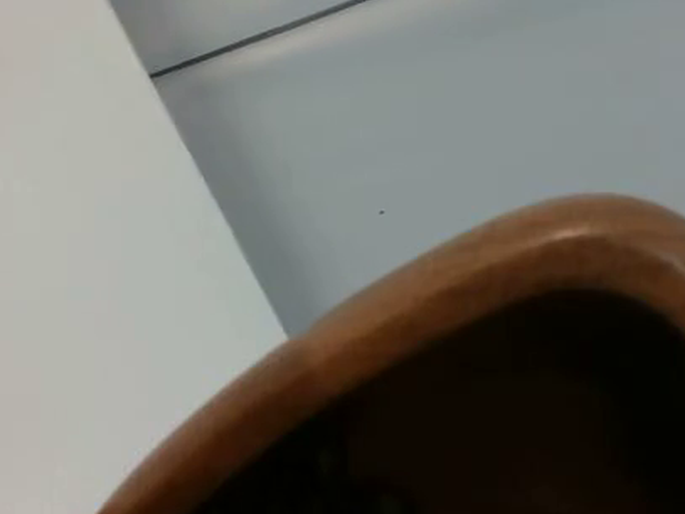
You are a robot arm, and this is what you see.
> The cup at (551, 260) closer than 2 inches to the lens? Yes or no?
No
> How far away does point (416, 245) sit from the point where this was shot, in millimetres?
About 576 millimetres
